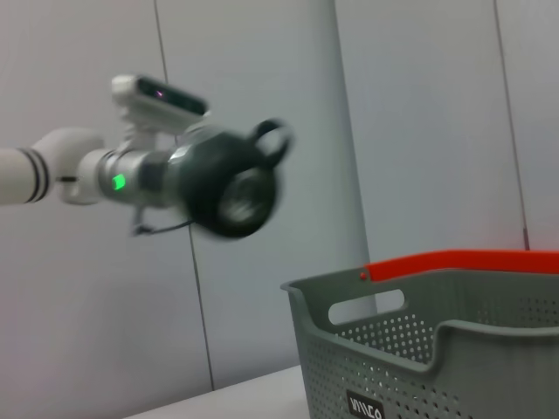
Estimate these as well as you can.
Q1. Does the camera see the point at [440, 66] from a shorter distance than the bin at [437, 358]? Yes or no?
A1. no

Q2. Does the camera see the point at [189, 29] from a shorter distance than the point at [503, 285]? Yes or no?
A2. no

Q3. Does the camera see the point at [283, 384] from a shorter distance than the point at [289, 271]? Yes or no?
A3. yes

Q4. Give me the direct distance from the bin at [437, 358] to the point at [167, 252]. (in inches) Reply in plain English.
A4. 23.7in or so.

